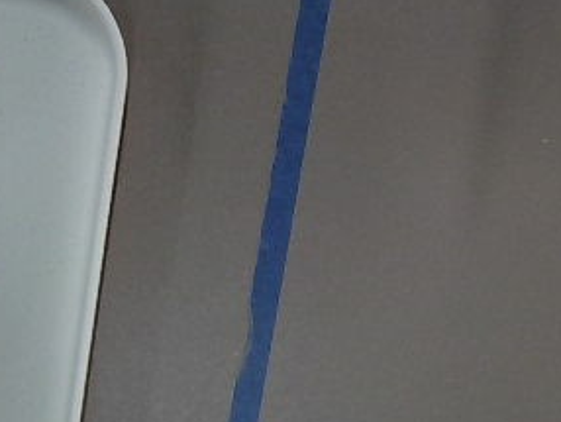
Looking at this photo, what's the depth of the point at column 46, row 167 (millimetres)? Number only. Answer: 299
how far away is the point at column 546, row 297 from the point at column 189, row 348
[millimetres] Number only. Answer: 127
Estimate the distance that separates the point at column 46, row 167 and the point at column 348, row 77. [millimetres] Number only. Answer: 104
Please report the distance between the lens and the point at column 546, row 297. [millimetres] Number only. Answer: 318
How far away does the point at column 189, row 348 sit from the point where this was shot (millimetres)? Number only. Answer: 313
